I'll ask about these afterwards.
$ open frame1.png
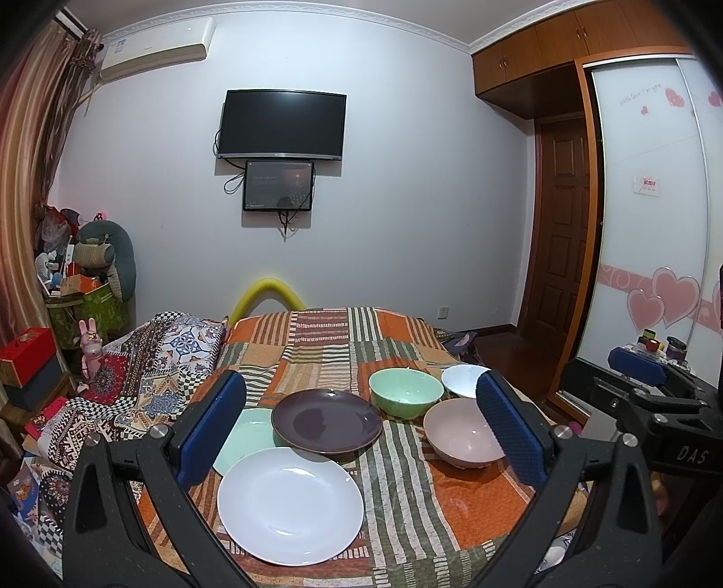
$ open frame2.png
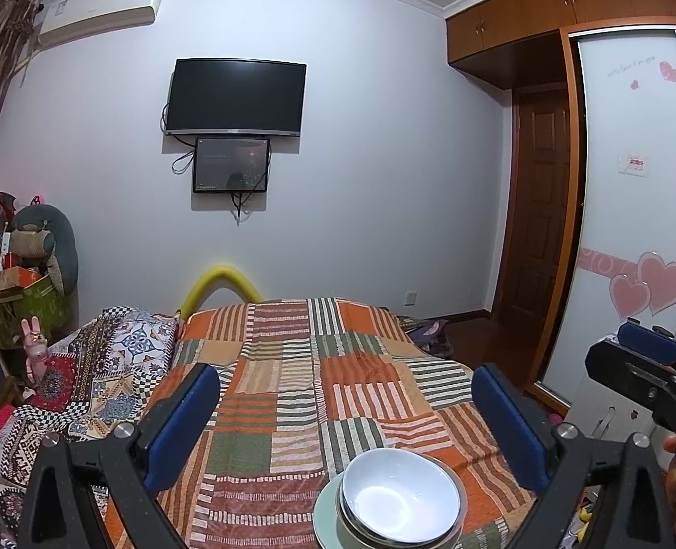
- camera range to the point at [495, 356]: 184.4 centimetres
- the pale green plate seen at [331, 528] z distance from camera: 27.8 centimetres
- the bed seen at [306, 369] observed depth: 72.8 centimetres
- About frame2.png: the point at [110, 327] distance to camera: 76.4 centimetres
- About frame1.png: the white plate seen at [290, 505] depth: 28.2 centimetres
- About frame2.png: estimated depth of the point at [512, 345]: 197.6 centimetres
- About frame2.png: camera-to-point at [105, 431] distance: 47.9 centimetres
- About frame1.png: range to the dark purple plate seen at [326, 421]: 45.0 centimetres
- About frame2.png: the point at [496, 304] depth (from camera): 231.9 centimetres
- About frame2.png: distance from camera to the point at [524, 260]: 203.1 centimetres
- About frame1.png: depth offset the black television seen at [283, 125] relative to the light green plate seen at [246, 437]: 90.1 centimetres
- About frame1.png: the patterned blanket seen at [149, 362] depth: 64.6 centimetres
